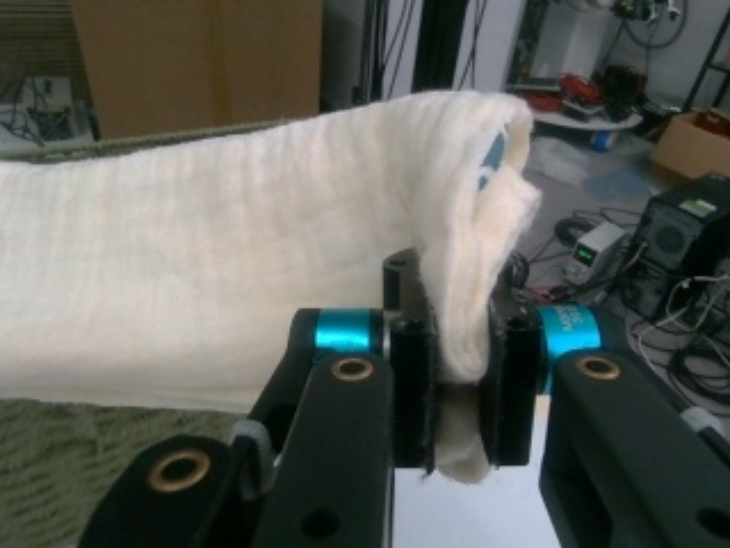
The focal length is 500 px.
The surface at (x=541, y=51) vs the surface at (x=678, y=325): is the first one farther from the camera? yes
Is the separation between the surface at (x=674, y=101) and the camera under 6 metres? yes
am i right that the surface at (x=708, y=377) is further from camera than the surface at (x=23, y=83) no
What's the range from the camera to the surface at (x=694, y=348)? 1.38 metres
